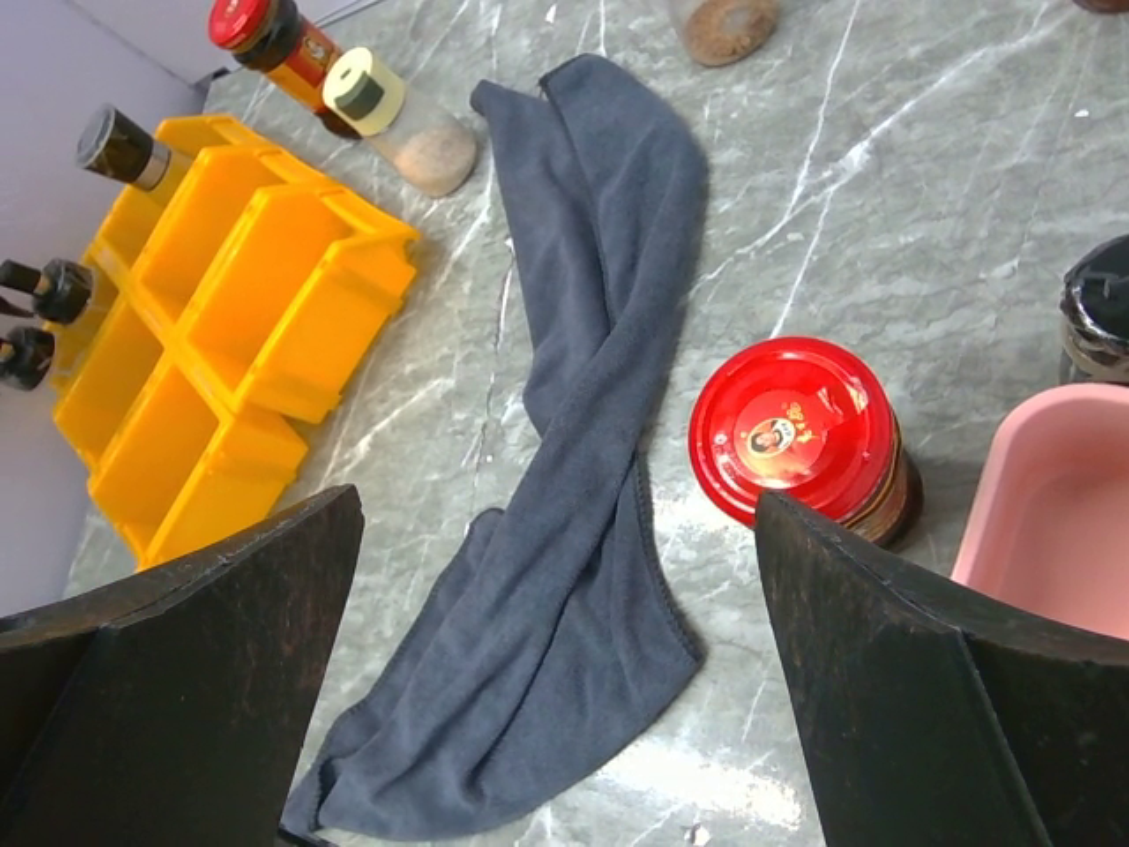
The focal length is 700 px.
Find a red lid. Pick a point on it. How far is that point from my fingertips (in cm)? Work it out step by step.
Where the fingertips would meet: at (552, 506), depth ≈ 14.9 cm
Red lid: at (794, 415), depth ≈ 22.4 cm
Forward = object depth - fingertip depth = 22.4 - 14.9 = 7.5 cm
Right of the fingertips ≈ 7.5 cm
Down from the fingertips ≈ -2.0 cm
Distance = sqrt(forward^2 + right^2 + down^2) = sqrt(7.5^2 + 7.5^2 + (-2.0)^2) = 10.8 cm
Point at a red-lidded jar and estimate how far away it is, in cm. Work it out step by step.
Location: (269, 36)
Edge pixels: (276, 84), (317, 28)
Size in pixels = sqrt((317 - 276)^2 + (84 - 28)^2) = 69 px
True size ≈ 5.5 cm
Depth = focal length * true size / size in pixels = 700 * 5.5 / 69 = 55.8 cm
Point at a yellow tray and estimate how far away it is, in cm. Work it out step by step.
Location: (253, 277)
Edge pixels: (102, 507), (309, 168)
Size in pixels = sqrt((309 - 102)^2 + (507 - 168)^2) = 397 px
True size ≈ 32.7 cm
Depth = focal length * true size / size in pixels = 700 * 32.7 / 397 = 57.7 cm
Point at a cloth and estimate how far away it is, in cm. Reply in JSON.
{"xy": [547, 648], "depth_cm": 38.8}
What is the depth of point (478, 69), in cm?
57.0
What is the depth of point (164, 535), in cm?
48.9
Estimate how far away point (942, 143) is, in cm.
36.0
